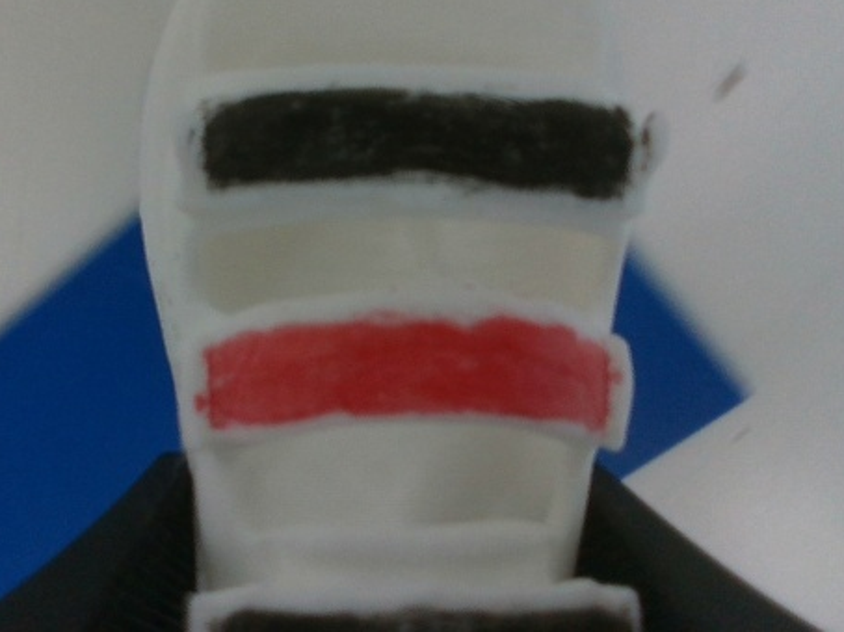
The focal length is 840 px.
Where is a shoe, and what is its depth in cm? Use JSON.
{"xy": [391, 298], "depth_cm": 8.2}
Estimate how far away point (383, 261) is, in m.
0.084
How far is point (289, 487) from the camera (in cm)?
8.5
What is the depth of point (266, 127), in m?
0.083
